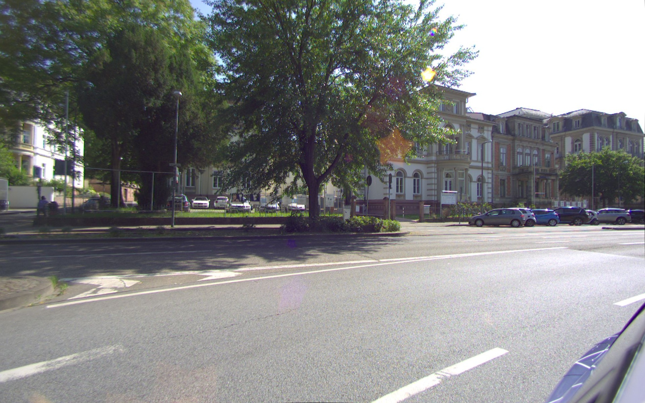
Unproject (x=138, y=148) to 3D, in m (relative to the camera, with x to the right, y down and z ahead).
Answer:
(-11.48, -3.02, 21.37)

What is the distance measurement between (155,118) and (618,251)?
76.6ft

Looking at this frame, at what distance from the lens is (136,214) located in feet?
67.0

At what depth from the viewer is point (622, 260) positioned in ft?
28.2

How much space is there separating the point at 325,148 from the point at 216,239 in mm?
7725

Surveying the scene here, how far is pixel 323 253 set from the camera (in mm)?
9755

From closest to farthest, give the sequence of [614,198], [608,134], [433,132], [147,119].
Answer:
[433,132], [147,119], [614,198], [608,134]

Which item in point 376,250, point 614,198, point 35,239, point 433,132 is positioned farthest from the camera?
point 614,198

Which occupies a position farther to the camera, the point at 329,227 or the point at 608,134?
the point at 608,134

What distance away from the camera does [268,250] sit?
10.2m

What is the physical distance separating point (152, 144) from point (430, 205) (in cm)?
2888

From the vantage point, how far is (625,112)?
6026cm

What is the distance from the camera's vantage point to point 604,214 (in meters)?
34.4

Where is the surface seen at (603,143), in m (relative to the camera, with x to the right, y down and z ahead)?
(50.21, -9.18, 58.78)

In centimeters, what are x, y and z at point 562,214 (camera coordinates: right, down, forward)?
(2282, 152, 3115)

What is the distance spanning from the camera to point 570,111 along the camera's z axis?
212 ft

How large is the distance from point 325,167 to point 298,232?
6.02m

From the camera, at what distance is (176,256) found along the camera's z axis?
29.7 ft

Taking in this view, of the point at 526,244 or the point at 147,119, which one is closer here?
the point at 526,244

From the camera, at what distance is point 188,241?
1247cm

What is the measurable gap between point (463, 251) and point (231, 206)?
769 inches

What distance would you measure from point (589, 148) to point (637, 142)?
11.9 metres

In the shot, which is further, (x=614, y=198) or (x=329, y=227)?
(x=614, y=198)
